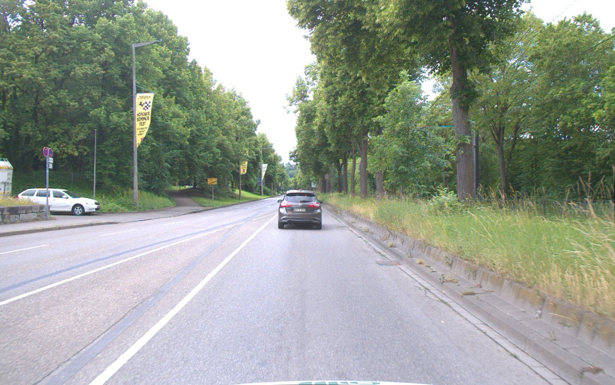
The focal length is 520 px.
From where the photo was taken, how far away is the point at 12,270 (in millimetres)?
9733

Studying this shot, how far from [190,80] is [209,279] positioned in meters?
44.5

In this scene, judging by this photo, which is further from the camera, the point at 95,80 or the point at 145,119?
the point at 95,80

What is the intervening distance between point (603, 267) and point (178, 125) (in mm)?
38009

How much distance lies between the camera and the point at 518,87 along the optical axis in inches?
1598

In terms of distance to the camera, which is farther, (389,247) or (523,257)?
(389,247)

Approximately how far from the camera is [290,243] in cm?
1503

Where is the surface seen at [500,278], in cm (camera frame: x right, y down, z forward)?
(256, 115, 705)

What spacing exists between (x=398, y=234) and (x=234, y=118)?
5649 cm

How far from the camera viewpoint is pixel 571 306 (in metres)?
5.17

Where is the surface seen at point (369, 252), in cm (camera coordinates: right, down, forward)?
(147, 154, 1330)

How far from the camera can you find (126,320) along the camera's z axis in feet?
20.3

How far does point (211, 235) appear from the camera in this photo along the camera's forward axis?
17.5m

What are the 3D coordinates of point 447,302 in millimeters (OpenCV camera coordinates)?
(1874, 1500, 7192)

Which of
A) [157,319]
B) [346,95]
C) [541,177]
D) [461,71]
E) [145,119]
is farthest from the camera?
[541,177]

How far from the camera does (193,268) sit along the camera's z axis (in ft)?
33.3

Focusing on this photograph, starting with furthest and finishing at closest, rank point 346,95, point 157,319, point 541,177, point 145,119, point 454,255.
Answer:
point 541,177 → point 145,119 → point 346,95 → point 454,255 → point 157,319

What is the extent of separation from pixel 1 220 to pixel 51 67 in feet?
52.6

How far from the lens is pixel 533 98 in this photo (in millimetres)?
35296

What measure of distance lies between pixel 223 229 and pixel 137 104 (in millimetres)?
19532

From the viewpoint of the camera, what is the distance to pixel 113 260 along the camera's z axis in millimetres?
11091

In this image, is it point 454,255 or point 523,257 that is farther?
point 454,255

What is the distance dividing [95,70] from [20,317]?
104 feet
